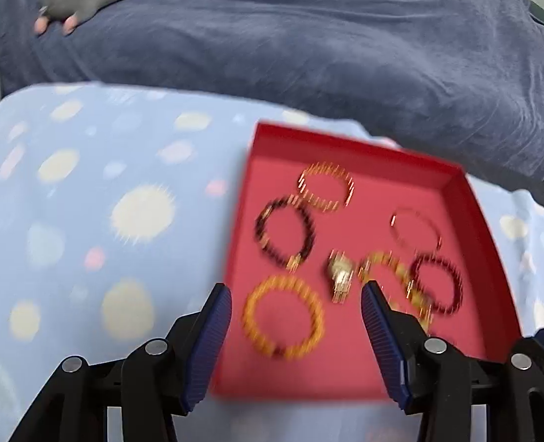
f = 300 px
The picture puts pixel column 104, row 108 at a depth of 35 cm.
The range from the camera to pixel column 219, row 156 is 32 cm.
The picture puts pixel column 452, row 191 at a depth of 31 cm.
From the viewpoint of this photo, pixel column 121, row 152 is 30 cm away.
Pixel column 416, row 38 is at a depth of 87 cm.
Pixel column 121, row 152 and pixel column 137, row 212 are 9 cm apart.
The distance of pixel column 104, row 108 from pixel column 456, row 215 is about 47 cm.
